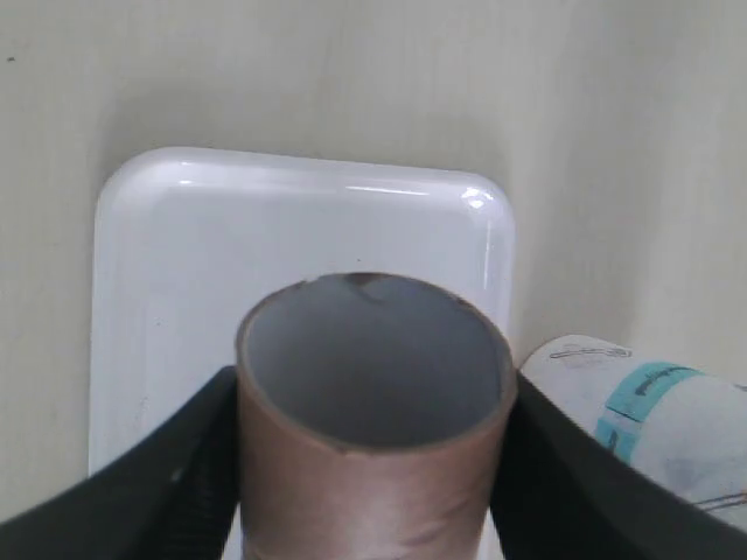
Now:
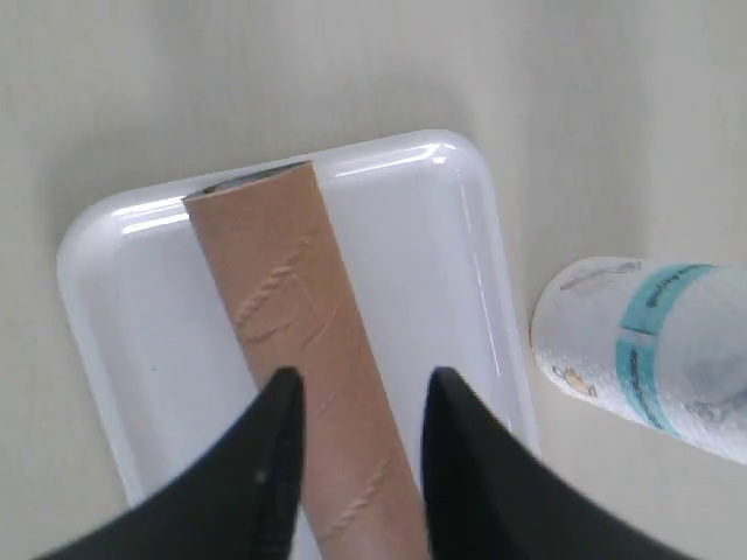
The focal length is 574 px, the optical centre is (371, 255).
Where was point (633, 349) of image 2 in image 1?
[613, 431]
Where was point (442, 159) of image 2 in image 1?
[478, 204]
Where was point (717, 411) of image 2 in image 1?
hidden
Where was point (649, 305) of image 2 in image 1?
[637, 392]
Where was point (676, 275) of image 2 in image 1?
[666, 372]
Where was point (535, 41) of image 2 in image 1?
[587, 123]
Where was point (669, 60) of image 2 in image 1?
[694, 177]
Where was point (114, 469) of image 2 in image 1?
[85, 415]
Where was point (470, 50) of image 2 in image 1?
[530, 114]
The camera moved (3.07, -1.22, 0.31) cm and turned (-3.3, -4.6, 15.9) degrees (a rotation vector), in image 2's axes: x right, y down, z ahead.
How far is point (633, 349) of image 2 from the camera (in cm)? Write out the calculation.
Match in image 1: (613, 431)
Lens distortion: small
Without the rotation = (613, 431) rotated by (3.3, 4.6, -15.9) degrees = (701, 321)
Disparity in x = 701 - 633 = 68 px
Pixels from centre = 701 - 371 = 330 px
Depth = (focal length · move right - pixels from centre · move ahead) / disparity = (574 · 3.07 - 330 · 0.31) / 68 = (1762.18 - 102.3) / 68 = 1659.88 / 68 = 24.4 cm
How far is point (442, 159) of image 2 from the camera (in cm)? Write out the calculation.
Match in image 1: (478, 204)
Lens distortion: small
Without the rotation = (478, 204) rotated by (3.3, 4.6, -15.9) degrees = (504, 135)
Disparity in x = 504 - 442 = 62 px
Pixels from centre = 504 - 371 = 133 px
Depth = (focal length · move right - pixels from centre · move ahead) / disparity = (574 · 3.07 - 133 · 0.31) / 62 = (1762.18 - 41.23) / 62 = 1720.95 / 62 = 27.8 cm
